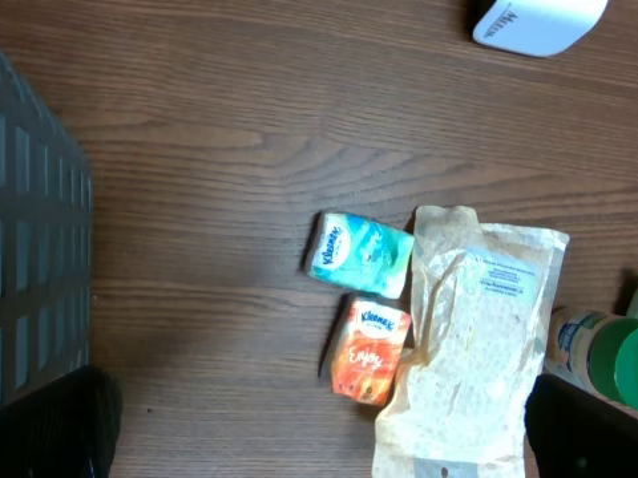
### I need to know whether the orange packet at pixel (x=375, y=324) is too wide for fingers that open to 0.09 metres. Is it?
no

### Would you say the teal packet at pixel (x=360, y=251) is narrower than 0.03 metres?
no

### Hey, how would you shift the orange packet at pixel (x=375, y=324) so it ends up where the teal packet at pixel (x=360, y=251) is? Use the camera's left/right, up/down and forward/back.
left: 0.012 metres, up: 0.057 metres, back: 0.005 metres

